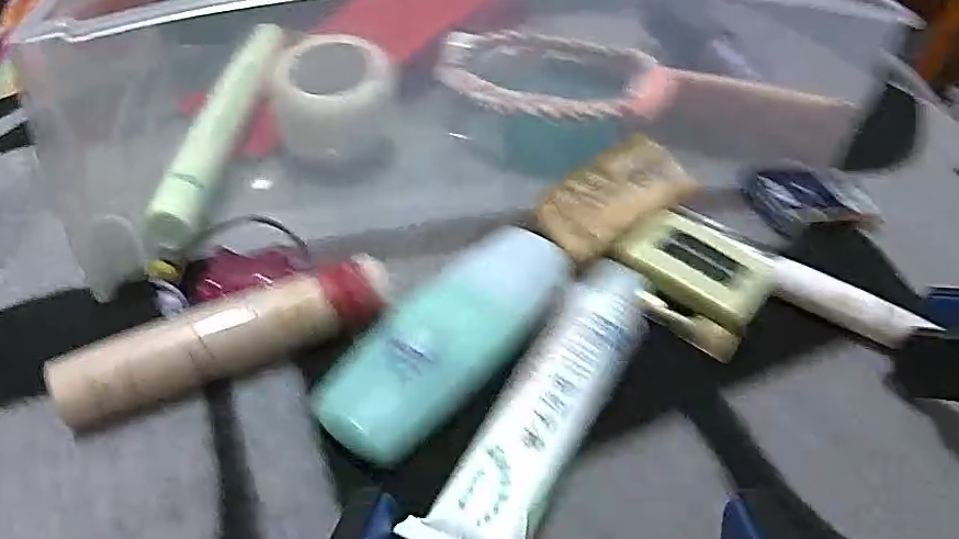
Going by the image alone, is the mint bottle on the right or the left of the beige tube at pixel <213, 344>?
[A] left
[B] right
=> [B] right
In this wrist-camera shot, is the tape roll to the right or the left of the white tube at pixel <543, 424>?
[A] right
[B] left
=> [B] left
Image-space vertical direction needed to move the tape roll onto the beige tube at pixel <213, 344>: up or down?
[A] up
[B] down
=> [B] down
